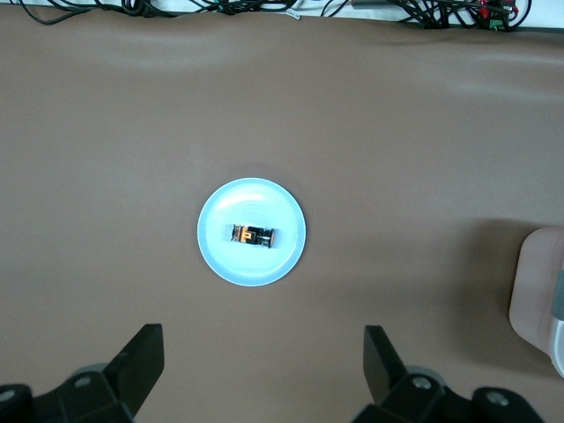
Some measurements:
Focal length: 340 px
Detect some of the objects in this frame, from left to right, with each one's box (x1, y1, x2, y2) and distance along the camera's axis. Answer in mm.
- blue plate: [197, 178, 306, 286]; 598 mm
- small black orange battery: [231, 225, 275, 249]; 568 mm
- white plastic container: [509, 226, 564, 377]; 501 mm

